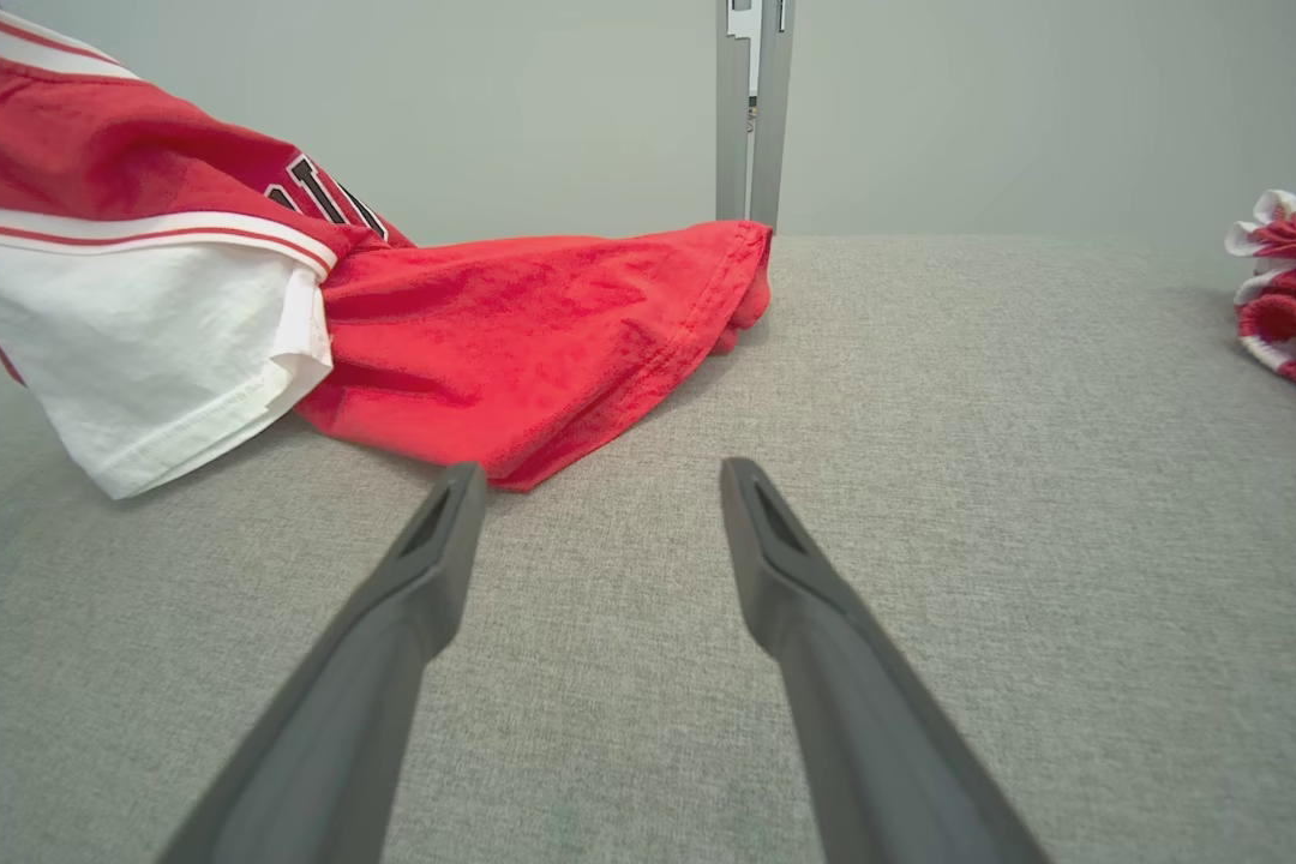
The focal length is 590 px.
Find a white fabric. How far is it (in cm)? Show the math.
Position in the image: (162, 340)
Endpoints: (124, 496), (127, 250)
Span in the image = √((127 − 124)² + (496 − 250)²) = 246 px
Actual span ≈ 10.9 cm
Distance from the camera = focal length × actual span / span in the image = 590 × 10.9 / 246 = 26.1 cm
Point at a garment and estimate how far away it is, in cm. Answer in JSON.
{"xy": [141, 232], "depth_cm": 24.8}
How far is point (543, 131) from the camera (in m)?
0.720
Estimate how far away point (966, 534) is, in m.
0.199
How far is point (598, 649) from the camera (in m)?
0.189
